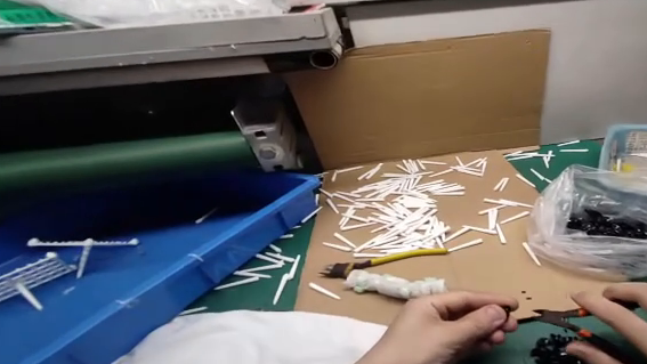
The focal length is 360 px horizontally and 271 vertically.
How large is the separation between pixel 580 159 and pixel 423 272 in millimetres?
437

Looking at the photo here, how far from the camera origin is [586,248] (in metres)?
0.329

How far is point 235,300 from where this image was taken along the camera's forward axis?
46.7 centimetres

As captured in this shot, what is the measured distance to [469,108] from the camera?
0.601 m

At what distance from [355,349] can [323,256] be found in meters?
0.170

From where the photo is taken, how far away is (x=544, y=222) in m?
0.366

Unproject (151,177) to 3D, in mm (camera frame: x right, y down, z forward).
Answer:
(-230, -10, 613)

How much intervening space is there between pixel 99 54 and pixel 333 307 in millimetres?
425

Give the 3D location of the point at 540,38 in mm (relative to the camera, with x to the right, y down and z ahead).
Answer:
(335, -306, 499)

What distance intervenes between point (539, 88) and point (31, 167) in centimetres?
74.1

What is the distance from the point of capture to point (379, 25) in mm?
550

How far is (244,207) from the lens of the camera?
0.658m

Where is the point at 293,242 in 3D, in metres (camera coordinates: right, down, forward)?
(-0.037, 0.111, 0.544)

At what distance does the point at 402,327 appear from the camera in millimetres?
281

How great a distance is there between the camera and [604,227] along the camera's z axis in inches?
14.75

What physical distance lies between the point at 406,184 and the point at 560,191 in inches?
10.34

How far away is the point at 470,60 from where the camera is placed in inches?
21.23
